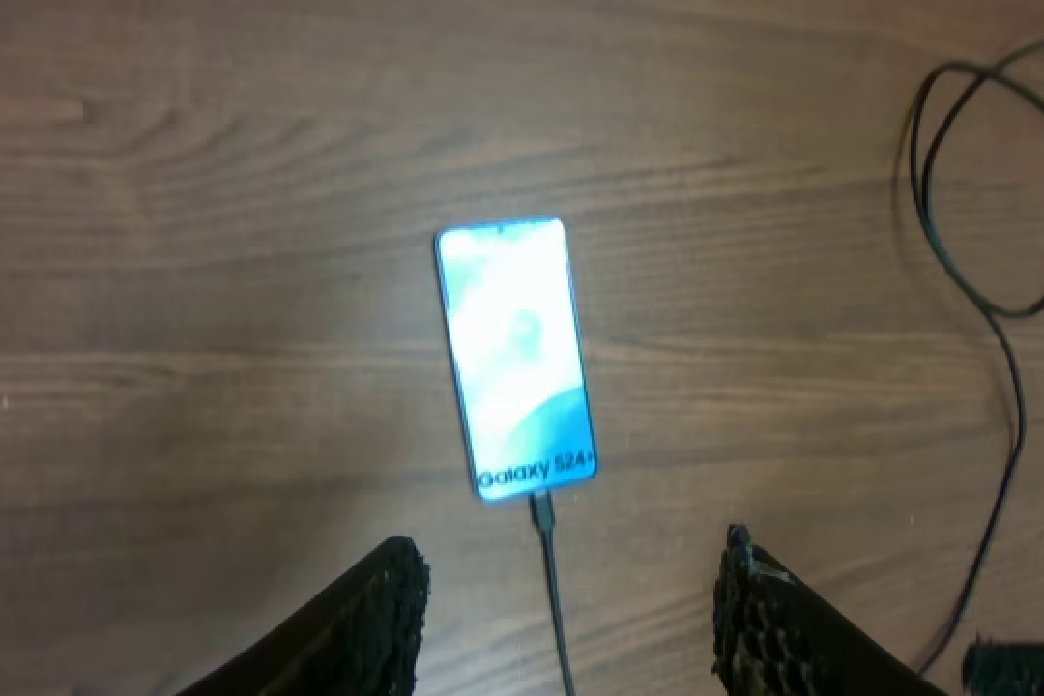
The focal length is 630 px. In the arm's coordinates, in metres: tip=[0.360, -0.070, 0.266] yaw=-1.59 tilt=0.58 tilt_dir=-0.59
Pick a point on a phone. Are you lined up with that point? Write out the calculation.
Phone: pixel (503, 260)
Where the gripper would land: (415, 415)
Gap right in the picture ≈ 0.046 m
Gap up in the picture ≈ 0.089 m
Picture right, in the arm's axes = (cos(yaw), sin(yaw)) = (cos(-1.59), sin(-1.59)) = (-0.019, -1.000)
Picture up, in the arm's axes = (-sin(yaw), cos(yaw)) = (1.000, -0.019)
Move = gap right × picture right + gap up × picture up = 0.046 × (-0.019, -1.000) + 0.089 × (1.000, -0.019) = (0.088, -0.048) m
Target = tip + move = (0.360, -0.070) + (0.088, -0.048) = (0.448, -0.118) m
Length of the move = √(0.088² + (-0.048)²) = 0.100 m
Lined up (within 0.02 m)? 0.100 ≥ 0.02, so no
